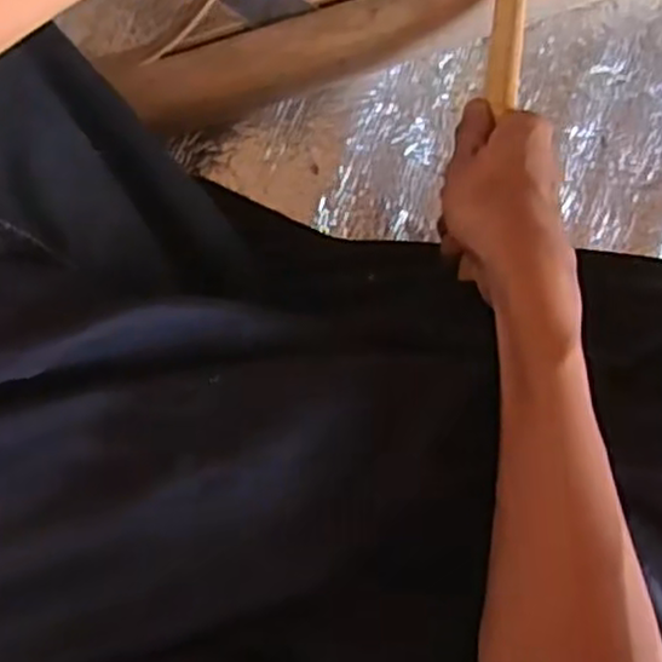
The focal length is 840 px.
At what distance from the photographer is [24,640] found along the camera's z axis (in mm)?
333

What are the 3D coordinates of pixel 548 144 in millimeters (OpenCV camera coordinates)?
(120, -104, 468)

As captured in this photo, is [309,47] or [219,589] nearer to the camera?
[219,589]

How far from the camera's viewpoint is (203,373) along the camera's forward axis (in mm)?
370

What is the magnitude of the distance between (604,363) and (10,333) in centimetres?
29.7

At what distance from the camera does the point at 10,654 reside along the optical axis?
33.1 centimetres

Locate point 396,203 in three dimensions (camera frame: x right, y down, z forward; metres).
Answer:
(0.044, -0.088, 0.579)

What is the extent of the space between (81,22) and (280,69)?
0.137 m

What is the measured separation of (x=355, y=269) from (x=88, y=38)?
232 millimetres

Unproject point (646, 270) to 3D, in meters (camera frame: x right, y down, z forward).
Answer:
(0.185, -0.037, 0.507)

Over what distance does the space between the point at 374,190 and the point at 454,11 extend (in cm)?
12.5

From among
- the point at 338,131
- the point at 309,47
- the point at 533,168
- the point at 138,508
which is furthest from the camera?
the point at 338,131

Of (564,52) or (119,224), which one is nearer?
(119,224)

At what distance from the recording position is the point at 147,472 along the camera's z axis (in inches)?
14.03

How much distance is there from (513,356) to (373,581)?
12.3 cm

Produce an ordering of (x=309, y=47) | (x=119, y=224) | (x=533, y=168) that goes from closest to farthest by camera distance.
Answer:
(x=119, y=224)
(x=533, y=168)
(x=309, y=47)

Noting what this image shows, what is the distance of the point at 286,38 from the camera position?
19.75 inches

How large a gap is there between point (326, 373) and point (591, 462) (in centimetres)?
12.2

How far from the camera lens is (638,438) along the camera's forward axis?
43.0 cm

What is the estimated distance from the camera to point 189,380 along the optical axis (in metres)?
0.367

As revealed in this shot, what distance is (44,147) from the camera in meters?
0.383

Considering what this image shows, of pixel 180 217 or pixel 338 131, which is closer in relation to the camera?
pixel 180 217

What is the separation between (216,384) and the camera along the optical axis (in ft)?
1.215
